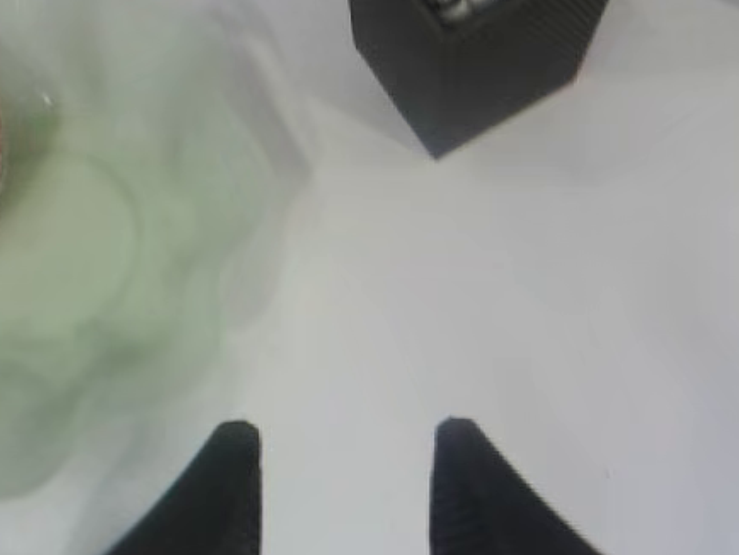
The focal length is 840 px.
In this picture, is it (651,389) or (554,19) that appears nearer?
(554,19)

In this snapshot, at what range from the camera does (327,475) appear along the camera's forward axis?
1.080 feet

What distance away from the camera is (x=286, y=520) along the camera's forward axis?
326mm

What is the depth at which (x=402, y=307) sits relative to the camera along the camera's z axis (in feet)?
1.130

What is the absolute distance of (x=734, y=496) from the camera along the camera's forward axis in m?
0.321

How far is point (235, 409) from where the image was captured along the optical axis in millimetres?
338

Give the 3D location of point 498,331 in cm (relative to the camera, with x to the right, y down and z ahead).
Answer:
(5.1, 2.1, 34.0)

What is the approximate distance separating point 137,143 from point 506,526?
1.012 feet

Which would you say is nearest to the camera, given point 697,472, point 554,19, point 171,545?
point 171,545

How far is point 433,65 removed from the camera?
288mm

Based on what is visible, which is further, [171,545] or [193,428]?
[193,428]

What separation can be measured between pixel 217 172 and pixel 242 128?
0.96 inches

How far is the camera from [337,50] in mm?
375

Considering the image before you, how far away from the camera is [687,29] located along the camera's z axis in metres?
0.368

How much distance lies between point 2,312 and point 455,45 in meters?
0.219

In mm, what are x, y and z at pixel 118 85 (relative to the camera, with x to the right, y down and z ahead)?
(-107, -82, 352)

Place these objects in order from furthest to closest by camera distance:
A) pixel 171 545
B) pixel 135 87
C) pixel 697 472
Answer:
1. pixel 135 87
2. pixel 697 472
3. pixel 171 545

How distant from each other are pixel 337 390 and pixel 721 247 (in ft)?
0.536

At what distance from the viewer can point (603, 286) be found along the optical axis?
342 millimetres

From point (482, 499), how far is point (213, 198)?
0.254 m

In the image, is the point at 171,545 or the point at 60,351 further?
the point at 60,351

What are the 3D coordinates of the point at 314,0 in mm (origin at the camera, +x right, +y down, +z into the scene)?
(-25, -127, 382)

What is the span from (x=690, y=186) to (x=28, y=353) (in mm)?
282
